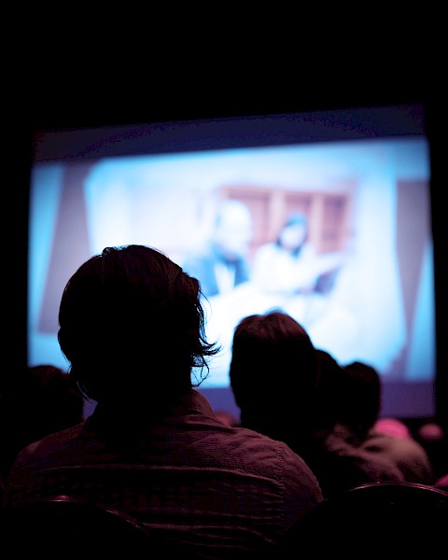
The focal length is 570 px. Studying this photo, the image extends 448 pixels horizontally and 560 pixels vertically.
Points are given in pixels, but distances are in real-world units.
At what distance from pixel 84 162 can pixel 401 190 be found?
97.5 inches

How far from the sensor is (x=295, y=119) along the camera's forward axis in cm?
438

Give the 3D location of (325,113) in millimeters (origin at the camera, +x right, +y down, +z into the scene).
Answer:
(769, -1265, 4348)

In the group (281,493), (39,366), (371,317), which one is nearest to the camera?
(281,493)

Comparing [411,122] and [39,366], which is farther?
[411,122]

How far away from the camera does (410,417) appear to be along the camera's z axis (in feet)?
13.9

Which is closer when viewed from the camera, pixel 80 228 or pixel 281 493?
pixel 281 493

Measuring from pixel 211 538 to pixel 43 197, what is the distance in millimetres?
4112

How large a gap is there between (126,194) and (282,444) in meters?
3.69

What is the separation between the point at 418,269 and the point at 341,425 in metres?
2.68

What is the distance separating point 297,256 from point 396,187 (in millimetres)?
892

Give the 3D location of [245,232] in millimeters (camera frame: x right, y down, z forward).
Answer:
(156, -351, 4258)

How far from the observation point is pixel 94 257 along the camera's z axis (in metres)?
1.11

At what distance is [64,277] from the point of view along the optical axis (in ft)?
14.8

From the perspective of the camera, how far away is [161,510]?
36.4 inches

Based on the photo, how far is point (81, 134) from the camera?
4.66 m

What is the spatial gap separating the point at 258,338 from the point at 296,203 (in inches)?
112

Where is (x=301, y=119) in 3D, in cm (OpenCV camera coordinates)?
(59, -123, 438)

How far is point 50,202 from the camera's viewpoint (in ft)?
15.1

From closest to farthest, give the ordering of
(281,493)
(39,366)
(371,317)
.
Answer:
(281,493), (39,366), (371,317)

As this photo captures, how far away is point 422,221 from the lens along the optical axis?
418 centimetres

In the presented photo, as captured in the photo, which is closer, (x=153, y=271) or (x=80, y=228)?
(x=153, y=271)

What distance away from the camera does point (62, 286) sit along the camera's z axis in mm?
4531
